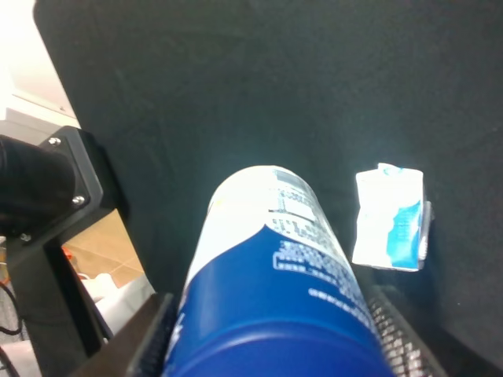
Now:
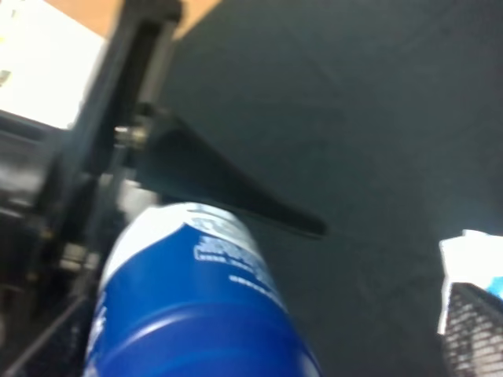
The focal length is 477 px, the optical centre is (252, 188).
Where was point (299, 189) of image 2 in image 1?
[222, 125]
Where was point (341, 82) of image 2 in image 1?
[269, 13]
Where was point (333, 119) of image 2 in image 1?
[260, 53]
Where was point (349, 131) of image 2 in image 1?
[275, 66]
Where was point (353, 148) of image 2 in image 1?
[278, 83]
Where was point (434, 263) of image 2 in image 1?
[348, 200]
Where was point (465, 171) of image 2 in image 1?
[384, 111]
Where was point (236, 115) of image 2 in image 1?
[158, 42]
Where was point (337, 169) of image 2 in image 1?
[261, 105]
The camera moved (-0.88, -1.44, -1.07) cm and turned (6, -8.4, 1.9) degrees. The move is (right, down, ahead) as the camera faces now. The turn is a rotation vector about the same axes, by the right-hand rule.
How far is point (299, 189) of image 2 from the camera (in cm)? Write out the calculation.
Same point in image 1: (222, 125)
Lens distortion: small
With the camera's turn undone = (222, 125) rotated by (-6, 8.4, -1.9) degrees = (291, 175)
Parallax in y = 175 - 189 = -14 px
Pixels from centre = 175 - 188 = -13 px
Depth = (focal length × move down - pixels from centre × move ahead) / parallax = (477 × (-1.44) - (-13) × (-1.07)) / (-14) = (-686.88 - 13.91) / (-14) = -700.79 / (-14) = 50.1 cm
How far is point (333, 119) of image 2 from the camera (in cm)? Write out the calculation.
Same point in image 1: (260, 53)
Lens distortion: small
With the camera's turn undone = (260, 53) rotated by (-6, 8.4, -1.9) degrees = (326, 103)
Parallax in y = 103 - 119 = -16 px
Pixels from centre = 103 - 188 = -85 px
Depth = (focal length × move down - pixels from centre × move ahead) / parallax = (477 × (-1.44) - (-85) × (-1.07)) / (-16) = (-686.88 - 90.95) / (-16) = -777.83 / (-16) = 48.6 cm
